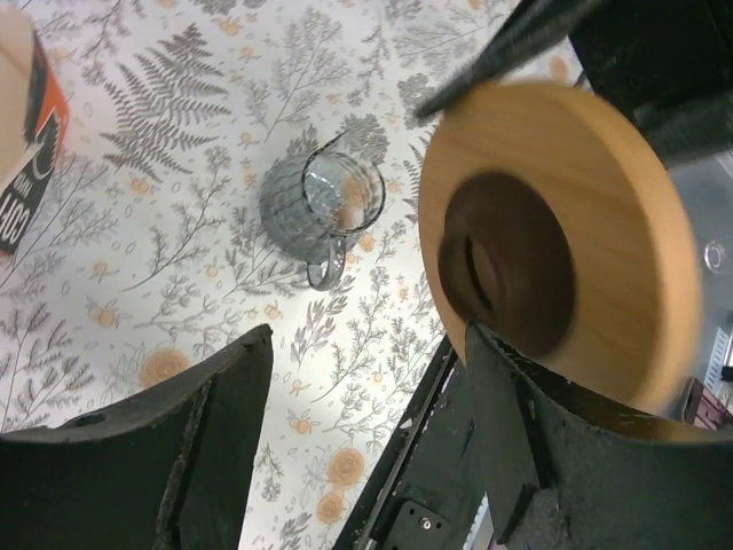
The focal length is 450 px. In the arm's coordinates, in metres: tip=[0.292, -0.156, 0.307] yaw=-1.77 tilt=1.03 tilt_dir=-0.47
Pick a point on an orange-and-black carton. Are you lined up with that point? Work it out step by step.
Orange-and-black carton: pixel (34, 109)
Where the gripper would land if lowered vertically: (239, 329)
Error right in the image ≈ -0.141 m
Error up in the image ≈ 0.135 m
Image right, in the arm's axes = (cos(yaw), sin(yaw)) = (cos(-1.77), sin(-1.77)) = (-0.198, -0.980)
Image up, in the arm's axes = (-sin(yaw), cos(yaw)) = (0.980, -0.198)
Move = error right × image right + error up × image up = -0.141 × (-0.198, -0.980) + 0.135 × (0.980, -0.198) = (0.160, 0.111) m
Target = tip + move = (0.292, -0.156) + (0.160, 0.111) = (0.452, -0.045) m
Length of the move = √(0.160² + 0.111²) = 0.195 m
Lined up (within 0.02 m)? 0.195 ≥ 0.02, so no
